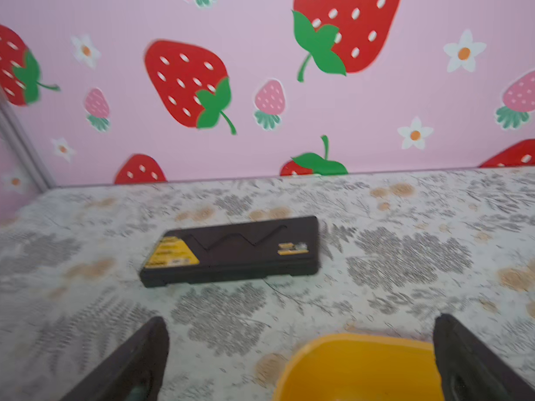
Relative to the gripper, how far over to the left or right is the yellow label @ (172, 254)?
(A) 7 in to the left
(B) 7 in to the right
-> A
you need to point at the yellow plastic tray @ (357, 382) - up or down in your camera picture?
(A) down
(B) up
-> A
lateral delta fingertips to the yellow plastic tray @ (357, 382)
(A) 2 in to the right
(B) 2 in to the left
-> A
Project the fingertip-to-yellow label @ (172, 254) vector onto the approach axis: how long is it?
(A) 3 in
(B) 10 in
(C) 18 in
(D) 6 in
-> B
